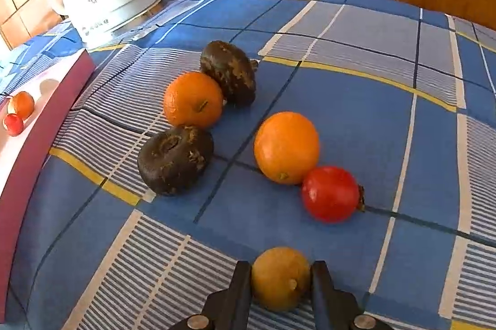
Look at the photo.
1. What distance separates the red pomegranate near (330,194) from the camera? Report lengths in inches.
4.9 in.
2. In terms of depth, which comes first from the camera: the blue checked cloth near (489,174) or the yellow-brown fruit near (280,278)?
The yellow-brown fruit.
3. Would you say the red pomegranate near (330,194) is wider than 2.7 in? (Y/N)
N.
